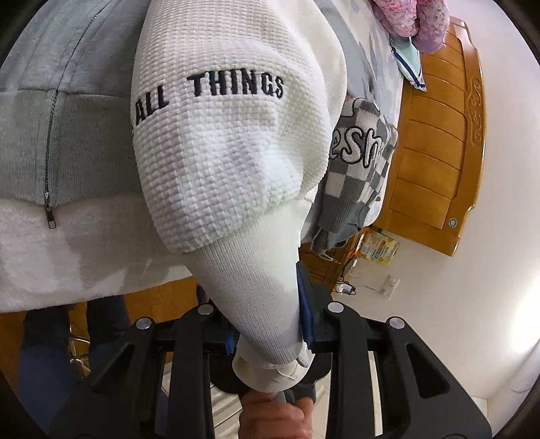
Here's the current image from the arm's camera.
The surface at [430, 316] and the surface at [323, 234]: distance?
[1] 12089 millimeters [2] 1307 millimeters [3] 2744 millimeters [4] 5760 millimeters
[2]
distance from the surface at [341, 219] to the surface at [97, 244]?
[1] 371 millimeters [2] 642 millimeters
[1]
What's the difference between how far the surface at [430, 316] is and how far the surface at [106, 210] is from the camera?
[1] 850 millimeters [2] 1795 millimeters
[1]
